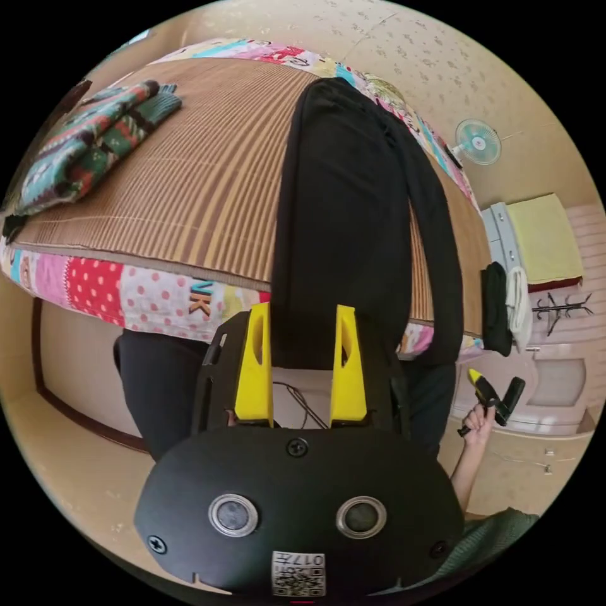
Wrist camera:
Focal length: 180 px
1. camera to the striped brown mat seen at column 208, row 176 distance pls
Answer "null" if you can't see it.
16.7 cm from the camera.
2. Can you see the black pants? Reply YES or NO.
YES
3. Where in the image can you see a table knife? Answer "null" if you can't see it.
null
